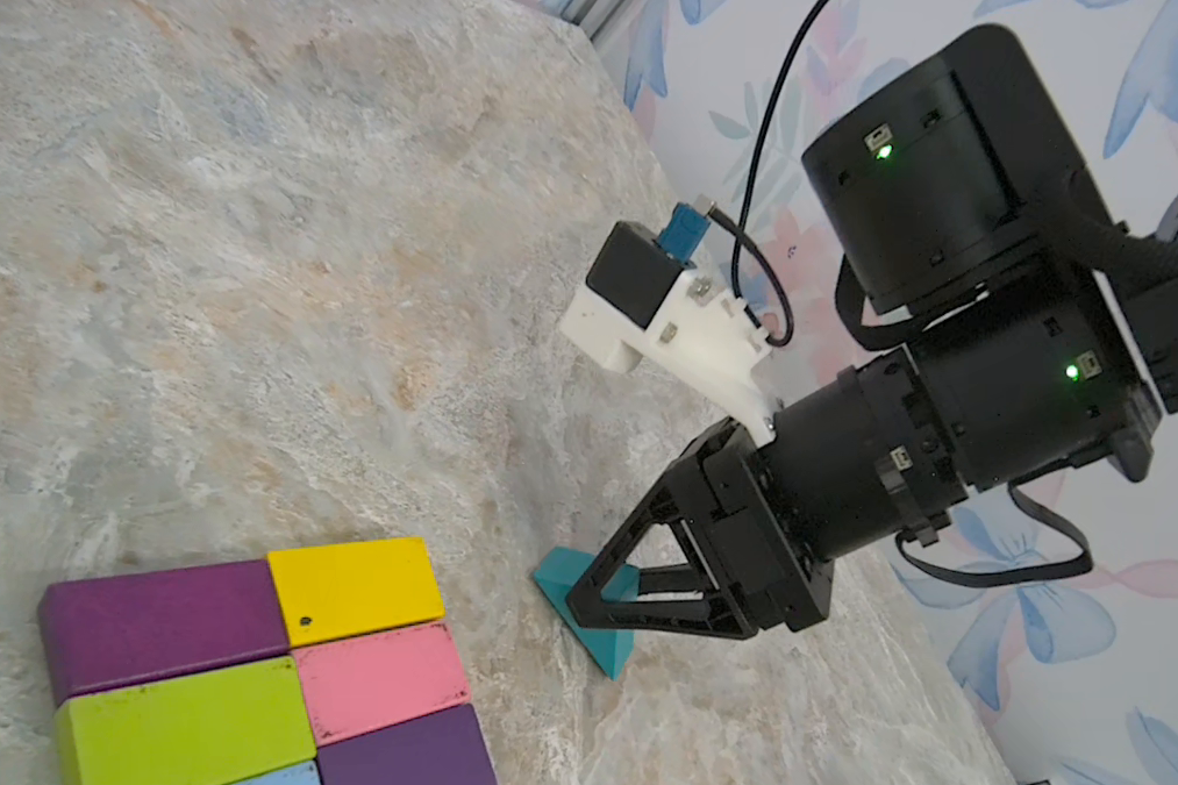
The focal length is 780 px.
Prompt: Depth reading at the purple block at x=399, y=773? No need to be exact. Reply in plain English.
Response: The purple block at x=399, y=773 sits 25 cm from the camera.

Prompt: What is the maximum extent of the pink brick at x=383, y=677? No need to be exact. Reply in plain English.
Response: Tip to tip, the pink brick at x=383, y=677 measures about 5 cm.

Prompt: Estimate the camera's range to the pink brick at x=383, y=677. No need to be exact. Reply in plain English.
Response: The picture puts the pink brick at x=383, y=677 at a depth of 26 cm.

